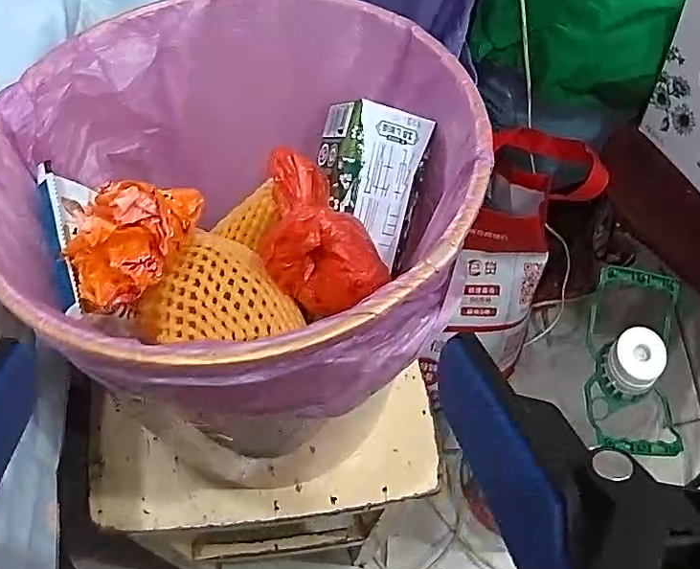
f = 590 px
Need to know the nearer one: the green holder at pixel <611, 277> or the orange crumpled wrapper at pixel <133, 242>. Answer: orange crumpled wrapper
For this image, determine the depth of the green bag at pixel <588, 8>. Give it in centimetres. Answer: 57.0
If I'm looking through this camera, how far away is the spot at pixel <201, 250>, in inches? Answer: 10.6
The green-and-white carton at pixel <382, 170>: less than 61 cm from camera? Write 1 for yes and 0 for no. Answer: 1
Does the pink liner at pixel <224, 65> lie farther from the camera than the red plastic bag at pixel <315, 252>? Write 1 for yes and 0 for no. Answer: 1
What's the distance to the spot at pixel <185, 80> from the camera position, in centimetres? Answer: 33.6
